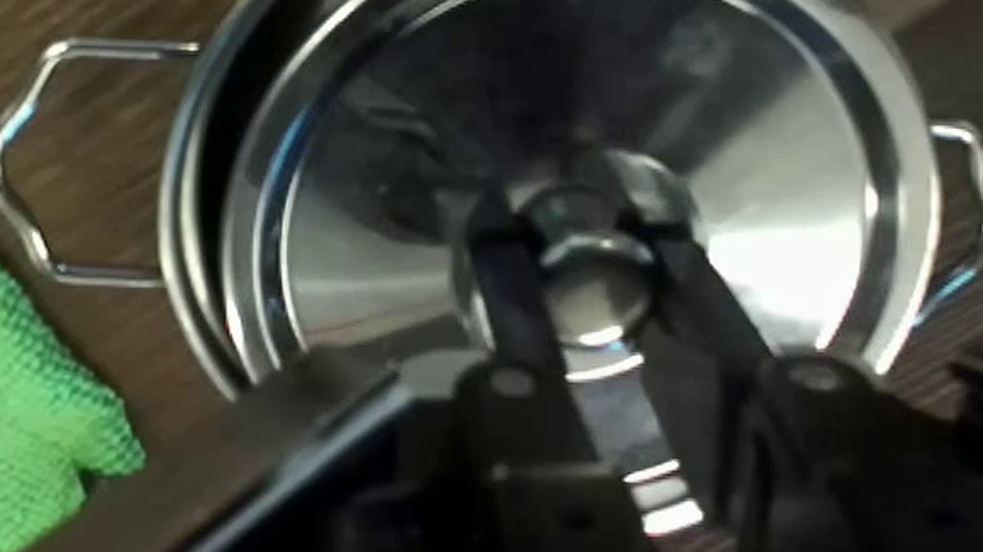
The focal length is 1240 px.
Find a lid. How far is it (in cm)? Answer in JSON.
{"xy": [619, 31], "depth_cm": 16.6}
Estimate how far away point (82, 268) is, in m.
0.200
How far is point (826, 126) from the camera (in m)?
0.174
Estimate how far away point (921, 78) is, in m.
0.198
